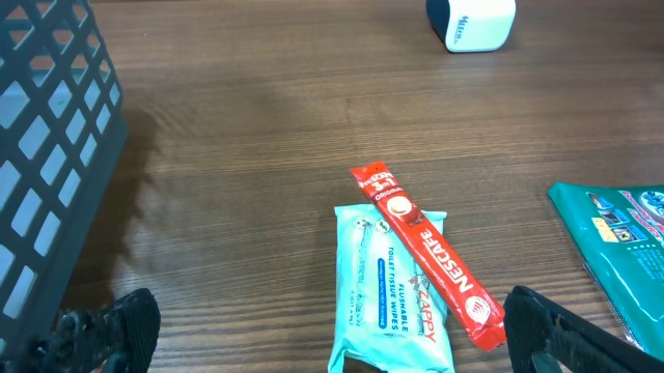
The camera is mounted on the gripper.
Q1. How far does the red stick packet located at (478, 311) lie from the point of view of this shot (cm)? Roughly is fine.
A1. Roughly 20 cm.

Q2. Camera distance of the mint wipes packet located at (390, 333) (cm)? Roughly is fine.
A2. 19 cm, roughly.

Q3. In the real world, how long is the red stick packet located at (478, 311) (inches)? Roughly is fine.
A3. Roughly 6 in at its longest.

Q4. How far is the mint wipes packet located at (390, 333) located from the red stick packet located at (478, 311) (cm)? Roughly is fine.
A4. Straight line: 6 cm.

